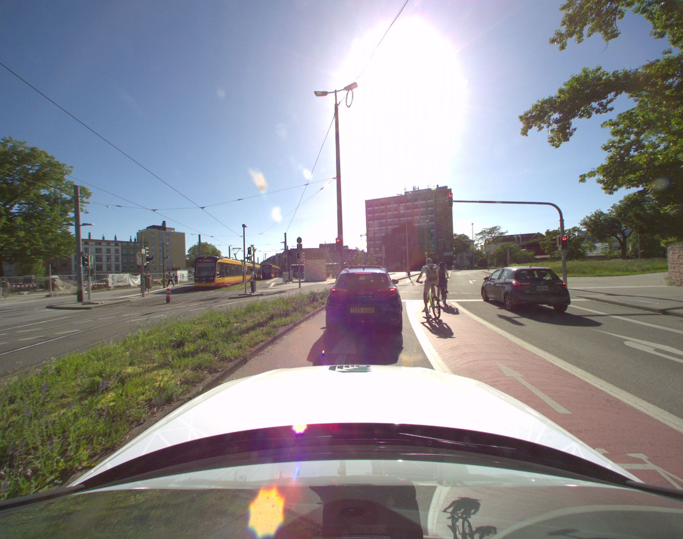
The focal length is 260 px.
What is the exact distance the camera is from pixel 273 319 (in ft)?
22.7

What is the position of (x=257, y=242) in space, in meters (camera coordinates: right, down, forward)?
(-7.06, -2.01, 20.30)

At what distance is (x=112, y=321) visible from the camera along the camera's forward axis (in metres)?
8.99

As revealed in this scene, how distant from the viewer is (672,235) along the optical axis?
12.4m

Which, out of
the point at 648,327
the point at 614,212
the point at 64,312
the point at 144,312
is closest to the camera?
the point at 648,327

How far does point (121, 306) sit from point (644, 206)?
27352 mm

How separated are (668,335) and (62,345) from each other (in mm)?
13200

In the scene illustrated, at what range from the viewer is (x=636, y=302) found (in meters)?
9.28

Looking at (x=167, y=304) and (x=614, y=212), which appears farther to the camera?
(x=614, y=212)

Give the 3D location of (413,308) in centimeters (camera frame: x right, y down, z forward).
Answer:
(247, 147, 937)

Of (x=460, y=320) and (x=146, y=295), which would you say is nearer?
(x=460, y=320)

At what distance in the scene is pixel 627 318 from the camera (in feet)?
23.4

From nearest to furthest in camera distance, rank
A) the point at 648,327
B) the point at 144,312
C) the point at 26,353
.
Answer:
the point at 26,353 < the point at 648,327 < the point at 144,312

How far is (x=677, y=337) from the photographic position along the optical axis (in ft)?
17.3

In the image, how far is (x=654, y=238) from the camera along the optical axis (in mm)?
13475

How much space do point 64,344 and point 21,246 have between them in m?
46.2

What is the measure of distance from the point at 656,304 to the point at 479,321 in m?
7.07

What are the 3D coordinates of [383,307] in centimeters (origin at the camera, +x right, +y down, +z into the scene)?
(80, 85, 559)

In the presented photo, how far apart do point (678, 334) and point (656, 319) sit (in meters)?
2.06

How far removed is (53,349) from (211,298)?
10937mm

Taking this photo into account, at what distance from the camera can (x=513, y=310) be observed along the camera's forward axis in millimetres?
8564

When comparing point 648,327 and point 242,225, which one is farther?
point 242,225

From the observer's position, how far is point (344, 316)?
18.5 feet
